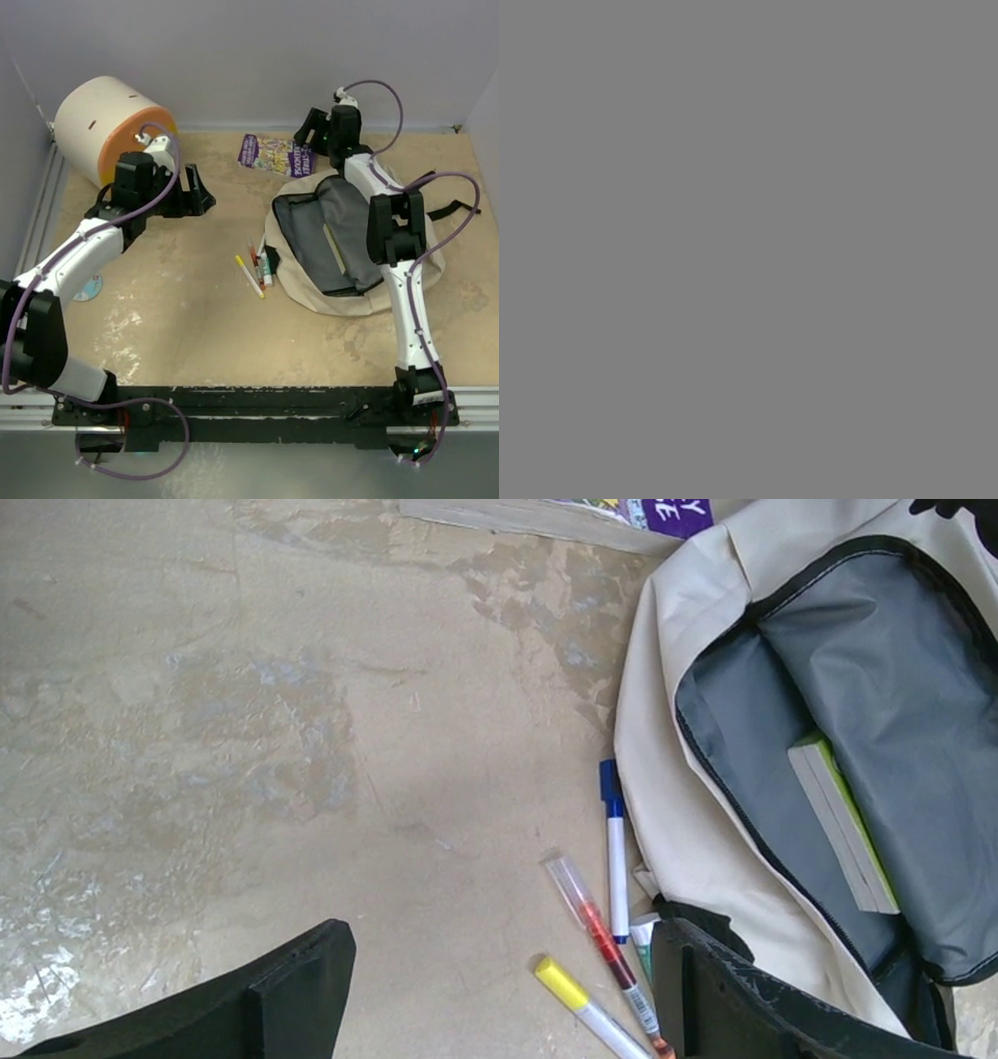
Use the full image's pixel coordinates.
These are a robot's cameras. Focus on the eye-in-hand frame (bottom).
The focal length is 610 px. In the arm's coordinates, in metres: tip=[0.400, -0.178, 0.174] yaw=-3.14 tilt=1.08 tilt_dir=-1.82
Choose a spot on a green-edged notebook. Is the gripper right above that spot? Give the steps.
Green-edged notebook: at (839, 827)
Where the gripper would land: (379, 941)
Offset right in the picture ≈ 0.291 m
Offset up in the picture ≈ 0.077 m
Picture right, in the arm's axes = (cos(yaw), sin(yaw)) = (cos(-3.14), sin(-3.14)) = (-1.000, -0.002)
Picture up, in the arm's axes = (-sin(yaw), cos(yaw)) = (0.002, -1.000)
Move = offset right × picture right + offset up × picture up = 0.291 × (-1.000, -0.002) + 0.077 × (0.002, -1.000) = (-0.291, -0.078) m
New position = tip + move = (0.400, -0.178) + (-0.291, -0.078) = (0.109, -0.256) m
Distance to move = √((-0.291)² + (-0.078)²) = 0.301 m
Lined up (within 0.02 m)? 0.301 ≥ 0.02, so no
